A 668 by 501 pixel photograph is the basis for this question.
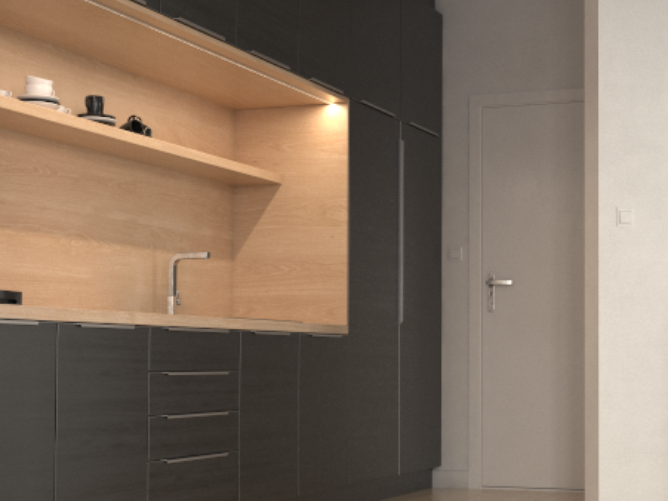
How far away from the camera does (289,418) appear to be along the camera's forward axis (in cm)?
550

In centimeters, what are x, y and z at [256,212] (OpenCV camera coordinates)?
(-36, -18, 628)

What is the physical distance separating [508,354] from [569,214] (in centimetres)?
82

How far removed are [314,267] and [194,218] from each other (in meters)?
0.59

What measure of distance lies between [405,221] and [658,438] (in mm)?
1990

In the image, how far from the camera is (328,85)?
590 cm

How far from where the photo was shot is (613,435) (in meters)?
5.14

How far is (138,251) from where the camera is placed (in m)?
5.61

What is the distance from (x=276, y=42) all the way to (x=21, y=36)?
1.04 m

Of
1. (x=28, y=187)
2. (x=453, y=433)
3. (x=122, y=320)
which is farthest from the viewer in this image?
(x=453, y=433)

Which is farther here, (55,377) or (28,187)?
(28,187)

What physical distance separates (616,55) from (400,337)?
1.98m

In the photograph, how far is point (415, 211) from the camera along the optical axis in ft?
22.4

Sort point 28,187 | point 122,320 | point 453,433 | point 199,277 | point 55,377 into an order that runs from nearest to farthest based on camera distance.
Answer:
1. point 55,377
2. point 122,320
3. point 28,187
4. point 199,277
5. point 453,433

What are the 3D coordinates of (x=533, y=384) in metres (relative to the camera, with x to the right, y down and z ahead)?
(1.06, 0.71, 6.89)

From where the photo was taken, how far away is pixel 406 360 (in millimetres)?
6669

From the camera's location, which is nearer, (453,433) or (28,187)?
(28,187)

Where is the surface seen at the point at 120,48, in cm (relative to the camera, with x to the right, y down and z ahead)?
(-80, -77, 517)

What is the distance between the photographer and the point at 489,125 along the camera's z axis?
7113 millimetres

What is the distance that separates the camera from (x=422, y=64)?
6.99 meters

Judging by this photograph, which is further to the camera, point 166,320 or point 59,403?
point 166,320

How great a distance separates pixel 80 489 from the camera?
4219mm

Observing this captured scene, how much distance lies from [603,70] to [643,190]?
51 centimetres
